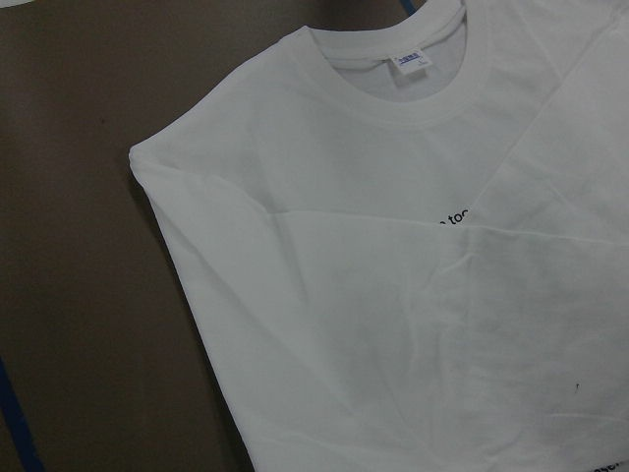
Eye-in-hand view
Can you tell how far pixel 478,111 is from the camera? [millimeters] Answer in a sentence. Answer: In camera coordinates, pixel 478,111 has a depth of 391mm.
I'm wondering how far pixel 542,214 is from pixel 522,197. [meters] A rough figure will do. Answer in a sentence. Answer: Pixel 522,197 and pixel 542,214 sit about 0.02m from each other.
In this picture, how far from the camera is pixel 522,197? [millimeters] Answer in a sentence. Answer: Seen from the camera, pixel 522,197 lies at a depth of 374mm.
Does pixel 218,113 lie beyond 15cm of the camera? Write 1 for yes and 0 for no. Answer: 1
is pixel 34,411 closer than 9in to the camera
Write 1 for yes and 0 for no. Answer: 0
